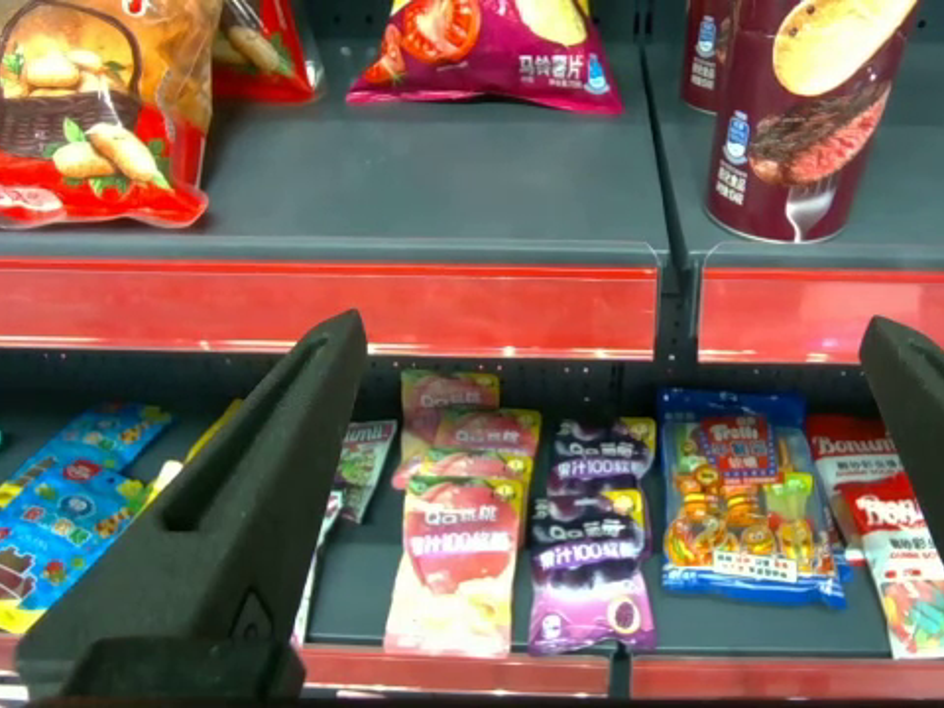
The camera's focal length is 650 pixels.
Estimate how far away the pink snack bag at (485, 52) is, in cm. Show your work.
Physical size ≈ 13.0 cm
Edges: (382, 48), (604, 57)
Size in pixels = √((604 − 382)² + (57 − 48)²) = 222 px
Depth = focal length × physical size ÷ size in pixels = 650 × 13.0 ÷ 222 = 38.1 cm
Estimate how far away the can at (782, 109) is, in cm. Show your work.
Physical size ≈ 6.0 cm
Edges: (722, 99), (875, 126)
Size in pixels = √((875 − 722)² + (126 − 99)²) = 155 px
Depth = focal length × physical size ÷ size in pixels = 650 × 6.0 ÷ 155 = 25.2 cm
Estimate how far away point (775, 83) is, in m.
0.24
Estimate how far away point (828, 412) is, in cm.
71.0
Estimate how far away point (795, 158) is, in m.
0.26
